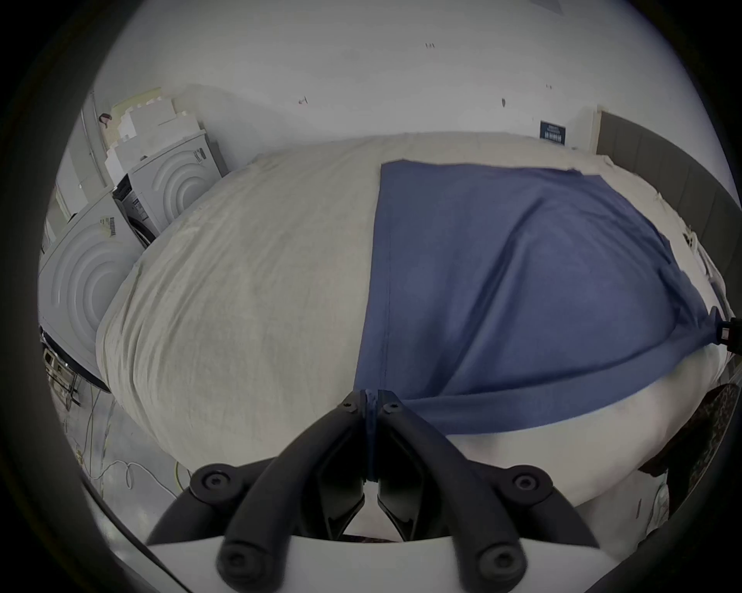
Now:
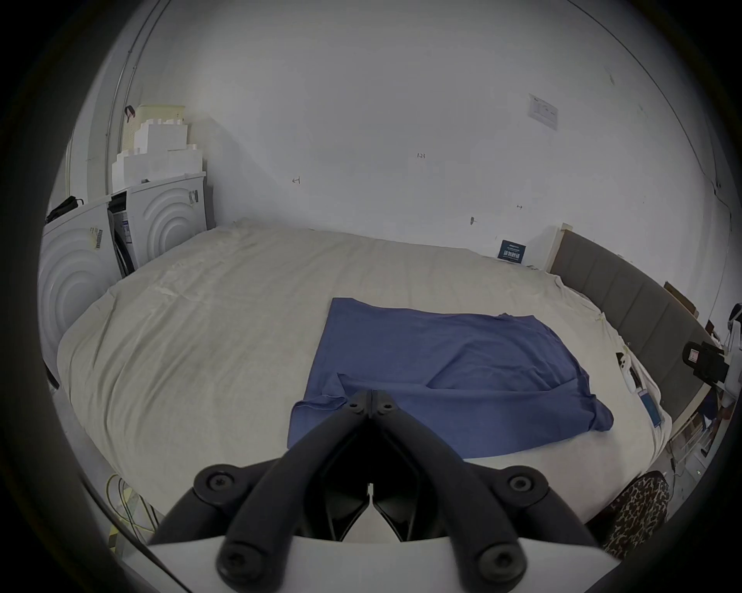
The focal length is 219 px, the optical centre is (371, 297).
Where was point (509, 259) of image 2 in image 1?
[551, 140]
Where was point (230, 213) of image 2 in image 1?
[242, 157]
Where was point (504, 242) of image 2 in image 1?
[543, 124]
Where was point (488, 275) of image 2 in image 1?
[538, 148]
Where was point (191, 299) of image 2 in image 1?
[217, 220]
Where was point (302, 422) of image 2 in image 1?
[381, 279]
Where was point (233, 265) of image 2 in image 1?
[258, 182]
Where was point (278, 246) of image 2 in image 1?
[302, 158]
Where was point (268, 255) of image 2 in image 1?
[293, 165]
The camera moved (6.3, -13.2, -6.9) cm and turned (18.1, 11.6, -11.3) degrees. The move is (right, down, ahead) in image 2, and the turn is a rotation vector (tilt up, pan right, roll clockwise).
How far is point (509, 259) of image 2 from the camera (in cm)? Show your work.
In image 1: (551, 140)
Lens distortion: too large to triangulate
Estimated depth ~ 114.2 cm
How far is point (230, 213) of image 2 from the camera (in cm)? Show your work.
In image 1: (242, 157)
Lens distortion: too large to triangulate
Estimated depth ~ 114.7 cm
